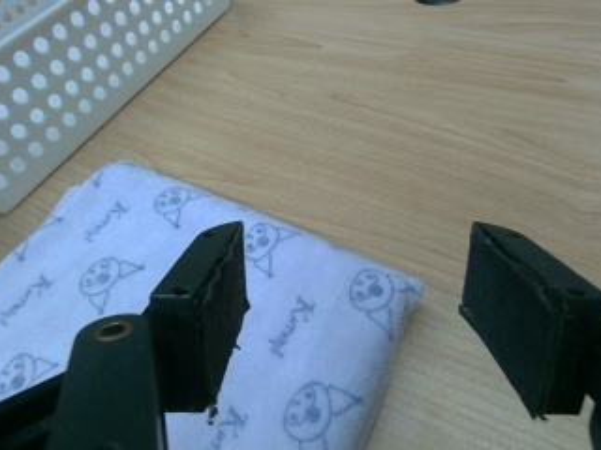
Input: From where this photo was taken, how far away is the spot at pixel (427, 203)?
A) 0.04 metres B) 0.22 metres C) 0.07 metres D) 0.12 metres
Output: B
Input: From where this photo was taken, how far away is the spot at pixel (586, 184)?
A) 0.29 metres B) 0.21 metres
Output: B
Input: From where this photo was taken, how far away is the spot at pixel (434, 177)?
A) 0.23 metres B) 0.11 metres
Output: A
